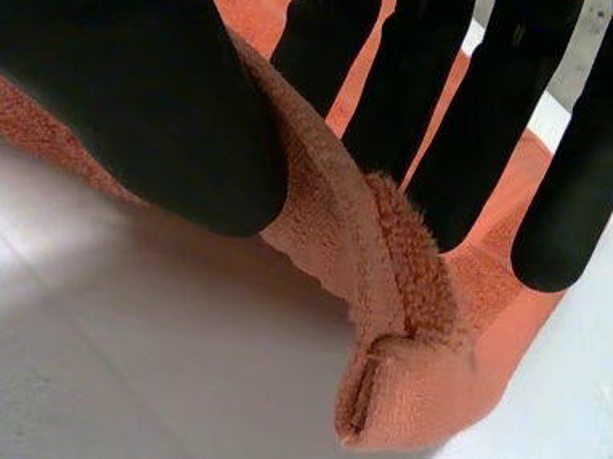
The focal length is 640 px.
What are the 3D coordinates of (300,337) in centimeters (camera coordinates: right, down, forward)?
(-0.1, 3.2, 18.4)

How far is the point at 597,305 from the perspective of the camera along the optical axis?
0.318 meters

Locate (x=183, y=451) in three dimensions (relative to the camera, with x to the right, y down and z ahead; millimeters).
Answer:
(-27, 50, 141)

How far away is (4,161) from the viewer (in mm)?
171

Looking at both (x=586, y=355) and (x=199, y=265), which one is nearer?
(x=199, y=265)

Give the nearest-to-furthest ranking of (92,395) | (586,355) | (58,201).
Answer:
(92,395) → (58,201) → (586,355)

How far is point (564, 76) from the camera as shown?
1.900 ft

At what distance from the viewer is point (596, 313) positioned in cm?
30.9

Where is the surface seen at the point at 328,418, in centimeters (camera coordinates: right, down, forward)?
(0.6, 5.1, 17.0)

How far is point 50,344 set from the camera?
14.3 cm

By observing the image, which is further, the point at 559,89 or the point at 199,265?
the point at 559,89

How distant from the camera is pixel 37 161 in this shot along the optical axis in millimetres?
177

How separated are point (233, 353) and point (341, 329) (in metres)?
0.041

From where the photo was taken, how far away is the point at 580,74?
1.874ft

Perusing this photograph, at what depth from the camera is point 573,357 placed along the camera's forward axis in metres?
0.267

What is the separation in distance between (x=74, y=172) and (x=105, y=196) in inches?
0.41

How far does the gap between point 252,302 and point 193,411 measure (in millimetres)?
42

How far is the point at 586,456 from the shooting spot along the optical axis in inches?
8.77

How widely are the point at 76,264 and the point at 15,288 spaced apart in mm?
17

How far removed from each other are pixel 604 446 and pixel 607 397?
0.032 meters

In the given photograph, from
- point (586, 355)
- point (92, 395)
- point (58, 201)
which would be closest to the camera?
point (92, 395)
